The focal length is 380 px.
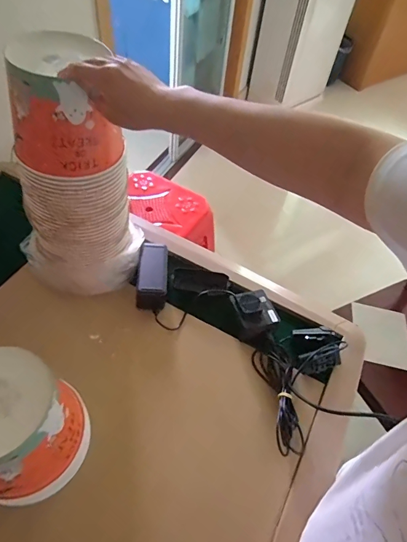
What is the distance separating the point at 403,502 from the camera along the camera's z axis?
268 millimetres

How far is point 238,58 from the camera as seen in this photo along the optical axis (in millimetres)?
2433

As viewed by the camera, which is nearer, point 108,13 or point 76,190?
point 76,190

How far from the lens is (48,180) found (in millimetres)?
549

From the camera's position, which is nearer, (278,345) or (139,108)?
(139,108)

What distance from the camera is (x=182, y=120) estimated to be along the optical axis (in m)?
0.406

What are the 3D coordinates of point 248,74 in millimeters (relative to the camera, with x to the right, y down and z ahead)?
(301, -1327, 2574)

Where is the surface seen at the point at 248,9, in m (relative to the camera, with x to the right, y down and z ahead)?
(0.280, -1.619, 2.359)

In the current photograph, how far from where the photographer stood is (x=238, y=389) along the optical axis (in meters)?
0.652

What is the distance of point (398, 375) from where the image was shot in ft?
3.388

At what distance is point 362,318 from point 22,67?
1037mm

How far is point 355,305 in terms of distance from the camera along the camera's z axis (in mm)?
1164

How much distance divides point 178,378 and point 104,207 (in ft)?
1.051

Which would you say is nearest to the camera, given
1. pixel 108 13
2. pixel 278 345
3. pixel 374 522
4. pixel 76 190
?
pixel 374 522

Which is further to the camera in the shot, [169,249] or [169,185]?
[169,185]

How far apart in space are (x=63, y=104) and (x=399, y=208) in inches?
15.58

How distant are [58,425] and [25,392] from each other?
57 mm

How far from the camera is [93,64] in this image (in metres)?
0.429

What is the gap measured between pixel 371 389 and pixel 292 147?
88.1 centimetres

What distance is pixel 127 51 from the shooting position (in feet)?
7.966

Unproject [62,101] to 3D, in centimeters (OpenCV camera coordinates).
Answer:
(-17.1, -20.5, 46.2)

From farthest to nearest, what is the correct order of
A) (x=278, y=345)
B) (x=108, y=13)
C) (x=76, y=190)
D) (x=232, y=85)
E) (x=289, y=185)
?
(x=232, y=85) > (x=108, y=13) > (x=278, y=345) > (x=76, y=190) > (x=289, y=185)

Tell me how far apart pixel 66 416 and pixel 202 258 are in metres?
0.412
